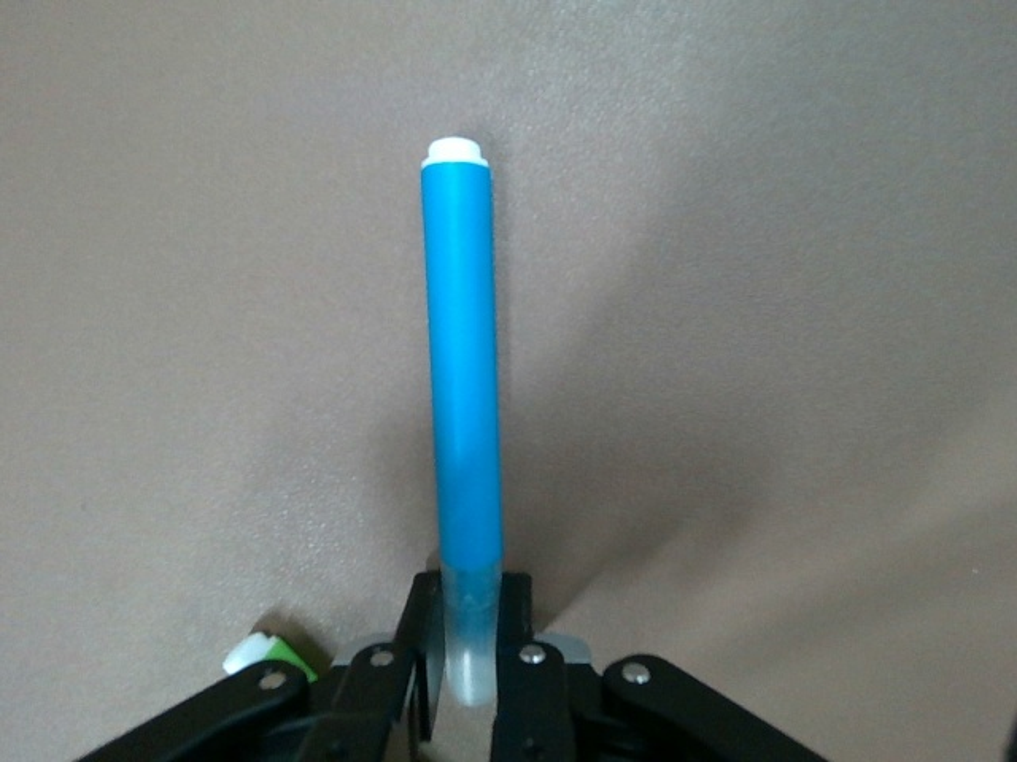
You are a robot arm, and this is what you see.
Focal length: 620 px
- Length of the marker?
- 127 mm
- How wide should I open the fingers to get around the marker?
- 15 mm
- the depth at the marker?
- 130 mm
